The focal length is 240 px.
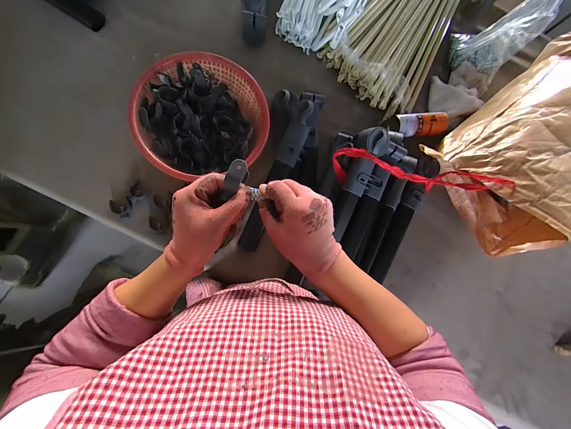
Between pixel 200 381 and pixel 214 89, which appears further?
pixel 214 89

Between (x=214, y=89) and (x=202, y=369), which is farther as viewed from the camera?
(x=214, y=89)

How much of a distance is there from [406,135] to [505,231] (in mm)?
407

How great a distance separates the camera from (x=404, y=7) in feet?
2.400

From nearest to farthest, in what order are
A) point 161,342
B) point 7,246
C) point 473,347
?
point 161,342
point 473,347
point 7,246

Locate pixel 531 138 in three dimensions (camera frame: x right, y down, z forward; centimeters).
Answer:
(56.7, -17.5, 56.2)

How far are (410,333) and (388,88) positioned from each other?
0.670 meters

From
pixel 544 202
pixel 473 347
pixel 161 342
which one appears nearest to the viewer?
pixel 161 342

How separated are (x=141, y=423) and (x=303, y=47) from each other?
2.800ft

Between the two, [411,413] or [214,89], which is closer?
[411,413]

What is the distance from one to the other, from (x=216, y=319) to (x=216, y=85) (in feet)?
1.845

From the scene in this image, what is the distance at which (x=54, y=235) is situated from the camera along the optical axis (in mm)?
1136

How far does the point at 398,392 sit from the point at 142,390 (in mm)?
199

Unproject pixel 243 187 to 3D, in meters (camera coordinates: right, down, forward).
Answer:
(-0.052, -0.033, 0.299)

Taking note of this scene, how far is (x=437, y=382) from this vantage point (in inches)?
10.26

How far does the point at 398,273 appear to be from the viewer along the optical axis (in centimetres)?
67.3

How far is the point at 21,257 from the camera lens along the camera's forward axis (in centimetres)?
106.2

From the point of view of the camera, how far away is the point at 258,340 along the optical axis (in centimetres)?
22.4

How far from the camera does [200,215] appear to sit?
27.9 cm

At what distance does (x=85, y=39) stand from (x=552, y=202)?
1.159m

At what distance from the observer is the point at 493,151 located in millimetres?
580

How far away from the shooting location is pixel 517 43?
0.685 m

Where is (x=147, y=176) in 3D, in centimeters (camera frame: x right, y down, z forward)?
(-34.7, -9.5, 61.3)
